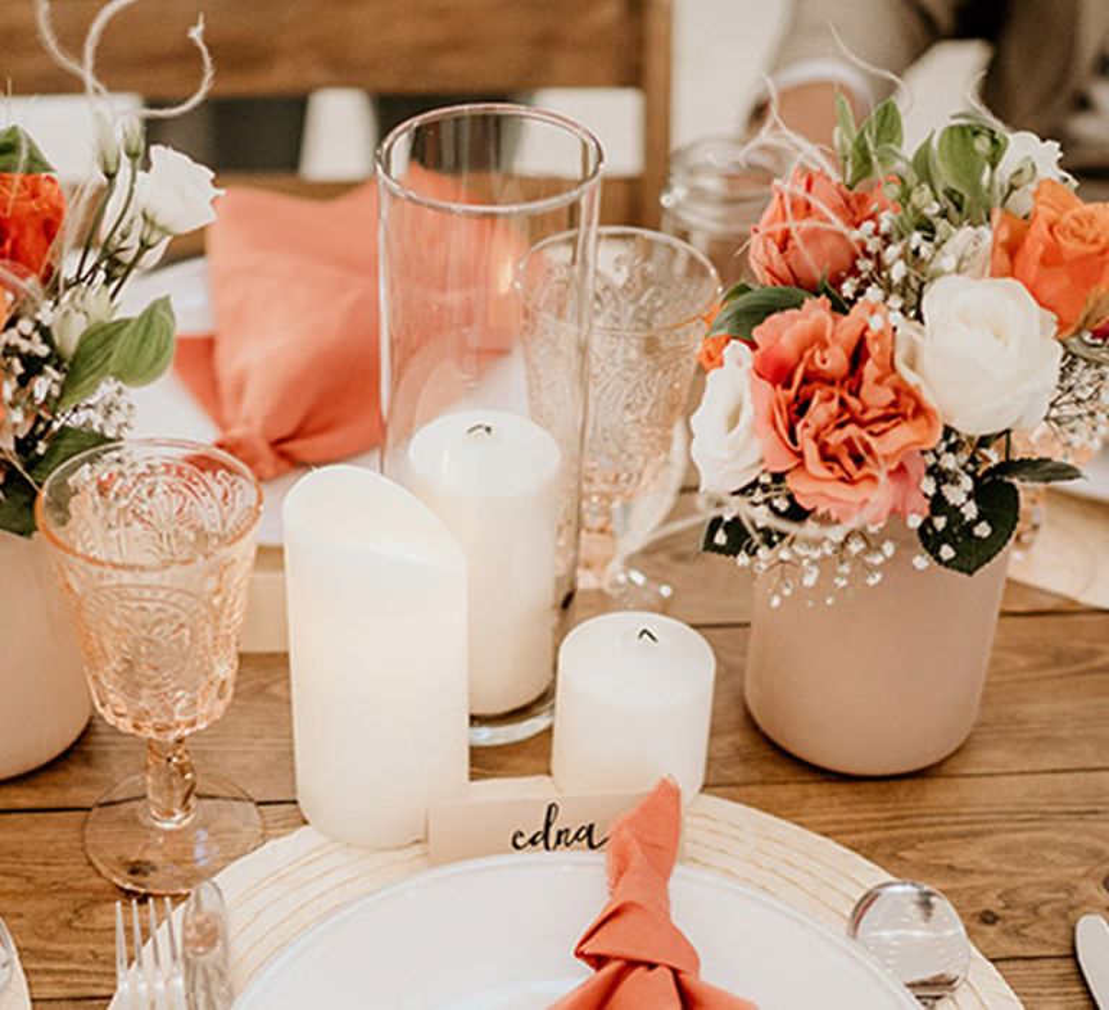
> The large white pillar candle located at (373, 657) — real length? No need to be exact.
around 13 cm
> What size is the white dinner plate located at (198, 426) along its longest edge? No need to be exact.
around 26 cm
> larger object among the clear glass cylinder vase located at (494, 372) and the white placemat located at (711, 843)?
the white placemat
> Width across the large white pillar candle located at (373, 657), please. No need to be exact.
around 6 cm
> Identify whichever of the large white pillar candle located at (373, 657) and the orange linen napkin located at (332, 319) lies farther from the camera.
the orange linen napkin
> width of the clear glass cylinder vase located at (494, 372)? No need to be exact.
around 8 cm
